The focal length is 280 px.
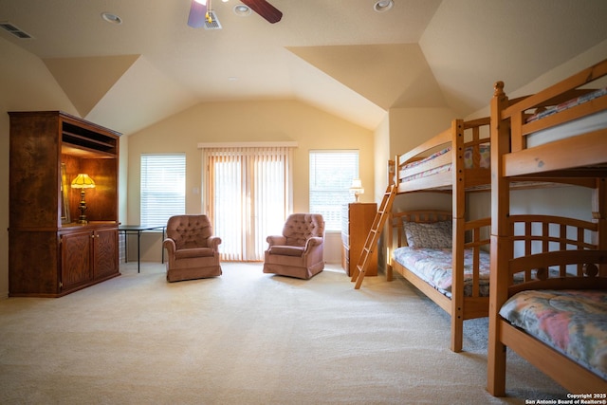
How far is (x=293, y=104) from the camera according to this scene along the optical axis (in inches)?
223

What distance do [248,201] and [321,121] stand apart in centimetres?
216

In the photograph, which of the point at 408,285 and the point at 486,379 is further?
the point at 408,285

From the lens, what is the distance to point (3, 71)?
11.3 ft

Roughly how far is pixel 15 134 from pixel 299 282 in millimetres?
4161

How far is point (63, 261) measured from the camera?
3.58 meters

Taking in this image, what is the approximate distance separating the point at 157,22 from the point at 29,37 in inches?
67.9

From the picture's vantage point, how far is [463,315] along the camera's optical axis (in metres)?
2.19

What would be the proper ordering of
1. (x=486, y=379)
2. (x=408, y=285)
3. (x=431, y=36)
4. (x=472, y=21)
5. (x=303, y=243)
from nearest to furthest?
(x=486, y=379) → (x=472, y=21) → (x=431, y=36) → (x=408, y=285) → (x=303, y=243)

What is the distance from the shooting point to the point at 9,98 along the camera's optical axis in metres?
3.54

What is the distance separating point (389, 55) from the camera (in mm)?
3617

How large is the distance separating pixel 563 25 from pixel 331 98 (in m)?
3.01

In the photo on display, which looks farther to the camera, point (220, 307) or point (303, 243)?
point (303, 243)

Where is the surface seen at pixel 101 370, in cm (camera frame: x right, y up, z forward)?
(-142, -118, 197)

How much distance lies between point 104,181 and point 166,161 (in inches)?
50.7

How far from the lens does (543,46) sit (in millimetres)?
2580

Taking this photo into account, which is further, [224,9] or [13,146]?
[13,146]

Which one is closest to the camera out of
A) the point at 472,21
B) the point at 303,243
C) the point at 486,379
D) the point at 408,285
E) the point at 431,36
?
the point at 486,379

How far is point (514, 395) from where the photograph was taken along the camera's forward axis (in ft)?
5.55

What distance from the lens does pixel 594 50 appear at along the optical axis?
235 cm

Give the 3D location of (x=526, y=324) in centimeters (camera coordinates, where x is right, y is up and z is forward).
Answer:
(116, -64, 146)

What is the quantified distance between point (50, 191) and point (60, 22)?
1976 millimetres

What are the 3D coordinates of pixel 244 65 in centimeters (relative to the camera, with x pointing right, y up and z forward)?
(-90, 206, 423)
